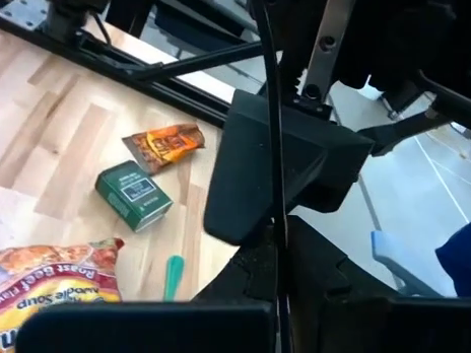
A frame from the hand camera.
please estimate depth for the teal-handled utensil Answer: Roughly 41.2 cm
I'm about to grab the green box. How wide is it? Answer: Roughly 6.0 cm
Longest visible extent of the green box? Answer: Roughly 8.7 cm
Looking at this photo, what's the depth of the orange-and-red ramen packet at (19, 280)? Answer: Roughly 28.0 cm
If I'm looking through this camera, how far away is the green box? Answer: Roughly 41.1 cm
